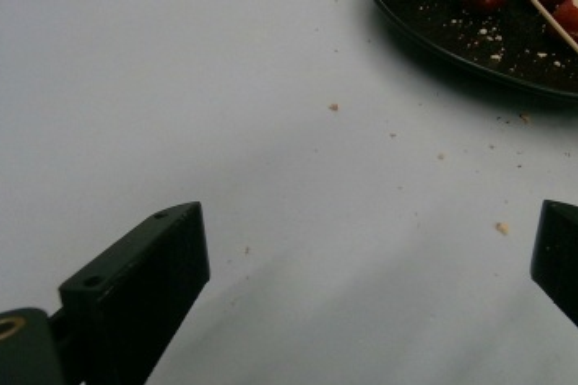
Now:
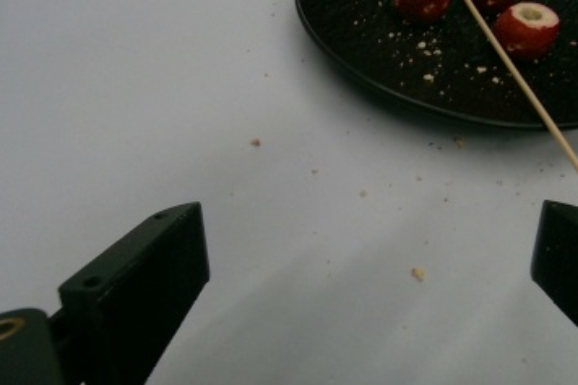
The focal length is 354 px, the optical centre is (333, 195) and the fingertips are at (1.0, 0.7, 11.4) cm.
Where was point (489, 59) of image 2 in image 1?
[547, 46]
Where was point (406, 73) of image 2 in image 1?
[474, 52]
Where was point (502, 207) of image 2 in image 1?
[573, 175]
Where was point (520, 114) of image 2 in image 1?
out of view
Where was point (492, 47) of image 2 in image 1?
[555, 31]
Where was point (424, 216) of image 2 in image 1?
[501, 179]
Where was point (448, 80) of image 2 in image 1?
[514, 61]
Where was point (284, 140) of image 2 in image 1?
[360, 107]
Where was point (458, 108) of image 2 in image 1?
[531, 80]
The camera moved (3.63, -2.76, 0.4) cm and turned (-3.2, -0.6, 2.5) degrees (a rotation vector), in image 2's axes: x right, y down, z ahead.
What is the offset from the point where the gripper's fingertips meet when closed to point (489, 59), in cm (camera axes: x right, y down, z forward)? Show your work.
Same point in image 1: (547, 46)
Lens distortion: small
With the camera's turn undone = (547, 46) rotated by (3.2, 0.6, -2.5) degrees = (550, 11)
Shift in x = 550 - 489 = 61 px
Pixels from centre = 550 - 333 = 217 px
Depth = (focal length * move right - pixels from centre * move ahead) / shift = (354 * 3.63 - 217 * 0.4) / 61 = (1285.02 - 86.8) / 61 = 1198.22 / 61 = 19.6 cm
Right of the camera = (x - centre x) * depth / focal length = (489 - 333) * 19.6 / 354 = 8.6 cm
Down from the camera = (y - centre y) * depth / focal length = (59 - 195) * 19.6 / 354 = -7.5 cm
Offset = (right, down, depth) - fingertips = (8.6, -7.5, 19.6) - (1.0, 0.7, 11.4) = (7.6, -8.2, 8.2) cm
Would closing now pinch that exact spot? no
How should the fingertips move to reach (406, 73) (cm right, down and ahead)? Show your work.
Same point in image 1: (474, 52)
Lens distortion: small
With the camera's turn undone = (474, 52) rotated by (3.2, 0.6, -2.5) degrees = (475, 21)
Shift in x = 475 - 406 = 69 px
Pixels from centre = 475 - 333 = 142 px
Depth = (focal length * move right - pixels from centre * move ahead) / shift = (354 * 3.63 - 142 * 0.4) / 69 = (1285.02 - 56.8) / 69 = 1228.22 / 69 = 17.8 cm
Right of the camera = (x - centre x) * depth / focal length = (406 - 333) * 17.8 / 354 = 3.7 cm
Down from the camera = (y - centre y) * depth / focal length = (73 - 195) * 17.8 / 354 = -6.1 cm
Offset = (right, down, depth) - fingertips = (3.7, -6.1, 17.8) - (1.0, 0.7, 11.4) = (2.7, -6.8, 6.4) cm
Would closing now pinch that exact spot? no
